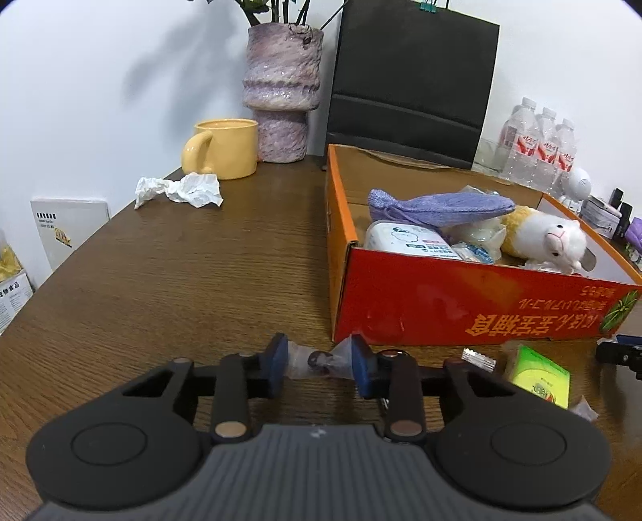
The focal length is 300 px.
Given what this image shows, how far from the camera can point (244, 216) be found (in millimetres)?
312

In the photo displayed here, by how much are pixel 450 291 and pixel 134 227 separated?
0.298m

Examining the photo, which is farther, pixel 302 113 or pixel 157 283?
pixel 302 113

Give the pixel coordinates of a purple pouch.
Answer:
[437, 206]

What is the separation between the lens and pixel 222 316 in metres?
0.192

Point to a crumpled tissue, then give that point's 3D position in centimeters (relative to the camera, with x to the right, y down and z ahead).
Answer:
(180, 190), at (-16.4, -9.1, 31.8)

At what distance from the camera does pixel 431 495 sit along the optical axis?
0.038 m

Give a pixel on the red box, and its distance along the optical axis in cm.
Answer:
(441, 309), 16.2 cm

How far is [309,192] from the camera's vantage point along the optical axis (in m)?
0.384

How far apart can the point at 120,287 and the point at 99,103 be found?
0.645 m

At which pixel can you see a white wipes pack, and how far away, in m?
[405,239], 0.212 m

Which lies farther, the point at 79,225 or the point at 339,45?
the point at 79,225

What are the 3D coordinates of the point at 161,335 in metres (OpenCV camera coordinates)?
(-0.102, 0.043, 0.170)

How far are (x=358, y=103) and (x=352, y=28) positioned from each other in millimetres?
129

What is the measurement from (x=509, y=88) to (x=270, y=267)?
0.614 meters

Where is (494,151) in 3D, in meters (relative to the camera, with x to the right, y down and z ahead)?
(0.357, -0.239, 0.502)

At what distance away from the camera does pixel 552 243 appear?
0.224 meters

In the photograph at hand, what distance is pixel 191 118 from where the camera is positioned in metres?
0.541

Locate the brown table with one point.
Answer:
(168, 281)

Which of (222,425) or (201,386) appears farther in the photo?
(201,386)

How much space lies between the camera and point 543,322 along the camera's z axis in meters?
0.176

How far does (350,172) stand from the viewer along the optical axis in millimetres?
340

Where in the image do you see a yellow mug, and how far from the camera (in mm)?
(224, 148), 370 mm
